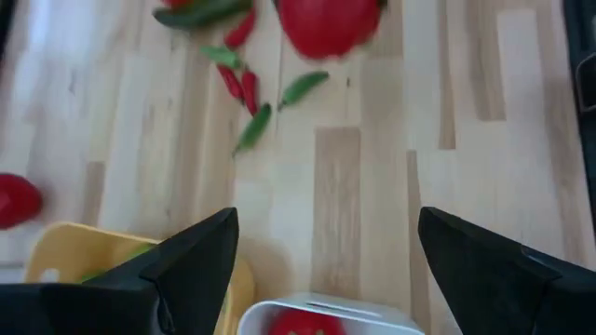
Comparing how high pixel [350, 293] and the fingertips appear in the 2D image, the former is lower.
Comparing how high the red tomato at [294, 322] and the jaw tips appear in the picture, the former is lower.
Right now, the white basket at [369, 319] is 12.4 cm from the gripper tips.
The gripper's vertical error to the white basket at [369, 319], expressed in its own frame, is 10.5 cm down.
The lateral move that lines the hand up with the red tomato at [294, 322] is 1.6 cm left.
